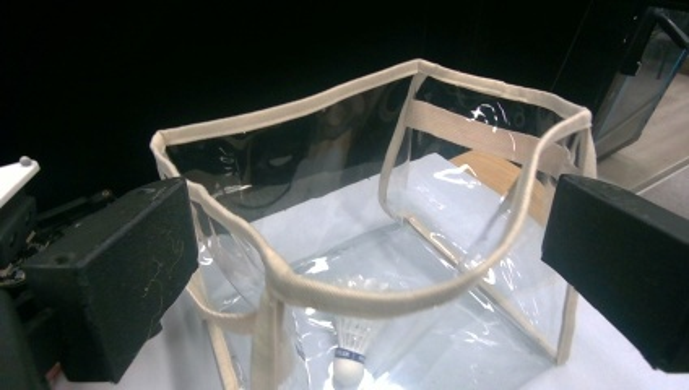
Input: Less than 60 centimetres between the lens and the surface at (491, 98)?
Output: yep
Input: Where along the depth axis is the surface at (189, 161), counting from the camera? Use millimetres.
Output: 252 millimetres
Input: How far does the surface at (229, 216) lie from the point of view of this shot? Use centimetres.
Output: 14 centimetres
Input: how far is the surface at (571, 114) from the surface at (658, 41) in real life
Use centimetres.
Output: 143 centimetres
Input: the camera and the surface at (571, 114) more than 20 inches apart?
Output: nope
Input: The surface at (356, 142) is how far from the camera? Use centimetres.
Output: 31 centimetres
